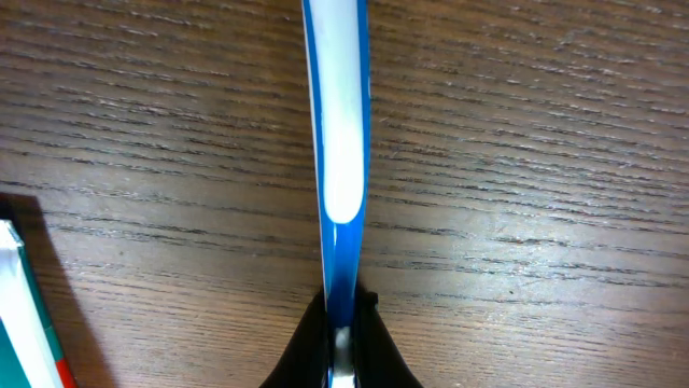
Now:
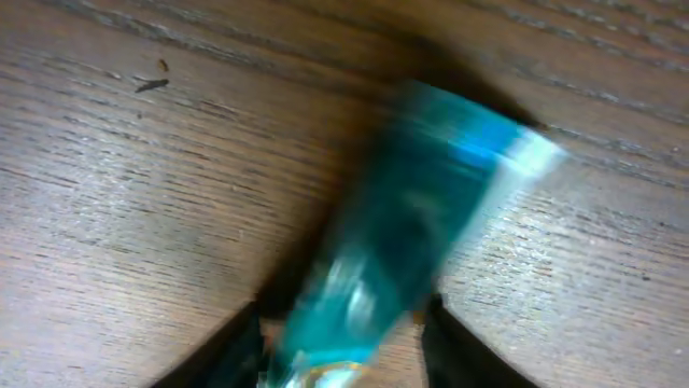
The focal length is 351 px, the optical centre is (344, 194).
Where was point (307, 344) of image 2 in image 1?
out of view
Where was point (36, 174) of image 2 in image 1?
out of view
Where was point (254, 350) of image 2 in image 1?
on the gripper
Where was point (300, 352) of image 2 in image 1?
out of view
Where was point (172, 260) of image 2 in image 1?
out of view
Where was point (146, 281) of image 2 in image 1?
out of view
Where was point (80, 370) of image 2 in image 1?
out of view
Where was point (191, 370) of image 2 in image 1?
on the gripper
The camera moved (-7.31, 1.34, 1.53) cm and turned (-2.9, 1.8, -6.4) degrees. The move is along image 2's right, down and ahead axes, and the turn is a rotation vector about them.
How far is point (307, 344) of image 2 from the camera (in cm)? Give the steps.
In image 1: out of view, so can't triangulate
Depth ≈ 9.0 cm
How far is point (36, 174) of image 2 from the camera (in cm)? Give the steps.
In image 1: out of view, so can't triangulate
Depth ≈ 7.4 cm
